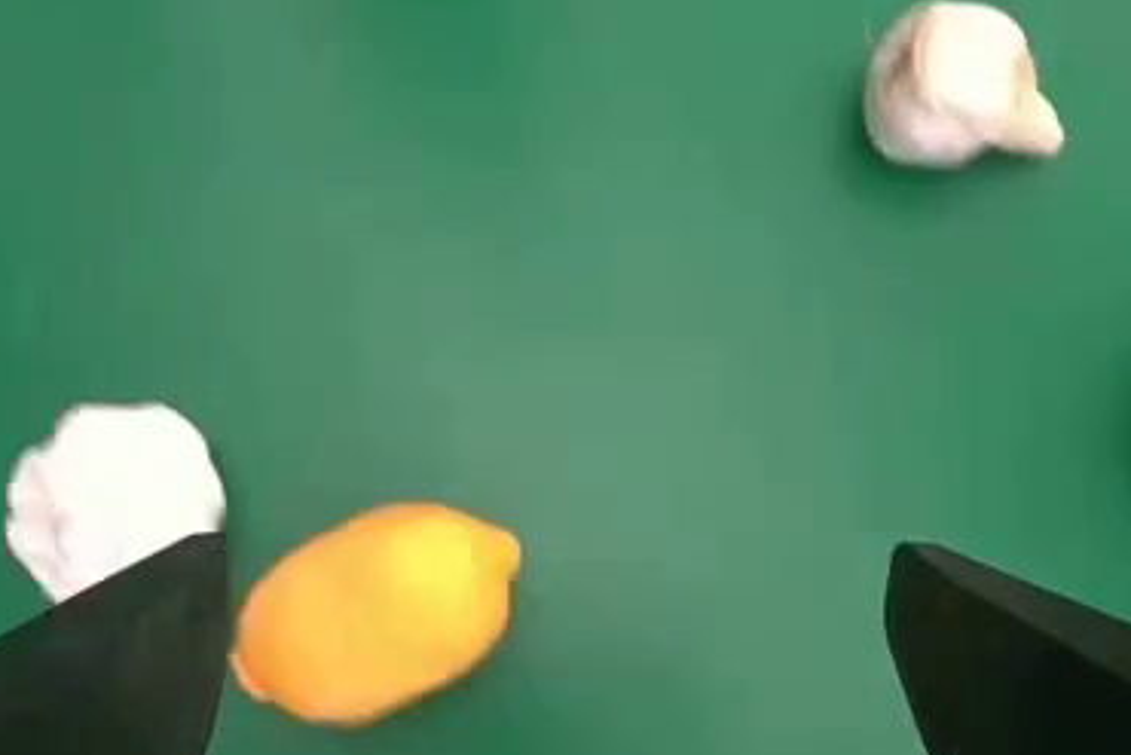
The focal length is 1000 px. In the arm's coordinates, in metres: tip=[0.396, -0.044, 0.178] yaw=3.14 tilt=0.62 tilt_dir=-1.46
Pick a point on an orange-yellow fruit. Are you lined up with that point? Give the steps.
Orange-yellow fruit: at (374, 615)
Spot straight below the gripper: (560, 628)
Offset right in the picture ≈ -0.045 m
Offset up in the picture ≈ 0.002 m
Picture right, in the arm's axes = (cos(yaw), sin(yaw)) = (cos(3.14), sin(3.14)) = (-1.000, 0.002)
Picture up, in the arm's axes = (-sin(yaw), cos(yaw)) = (-0.002, -1.000)
Move = offset right × picture right + offset up × picture up = -0.045 × (-1.000, 0.002) + 0.002 × (-0.002, -1.000) = (0.045, -0.002) m
Target = tip + move = (0.396, -0.044) + (0.045, -0.002) = (0.441, -0.046) m
Length of the move = √(0.045² + (-0.002)²) = 0.045 m
Lined up (within 0.02 m)? 0.045 ≥ 0.02, so no
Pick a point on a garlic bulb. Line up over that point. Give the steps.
Garlic bulb: at (120, 496)
Spot straight below the gripper: (560, 628)
Offset right in the picture ≈ -0.114 m
Offset up in the picture ≈ 0.033 m
Picture right, in the arm's axes = (cos(yaw), sin(yaw)) = (cos(3.14), sin(3.14)) = (-1.000, 0.002)
Picture up, in the arm's axes = (-sin(yaw), cos(yaw)) = (-0.002, -1.000)
Move = offset right × picture right + offset up × picture up = -0.114 × (-1.000, 0.002) + 0.033 × (-0.002, -1.000) = (0.114, -0.033) m
Target = tip + move = (0.396, -0.044) + (0.114, -0.033) = (0.510, -0.077) m
Length of the move = √(0.114² + (-0.033)²) = 0.119 m
Lined up before moving (within 0.02 m)? 0.119 ≥ 0.02, so no
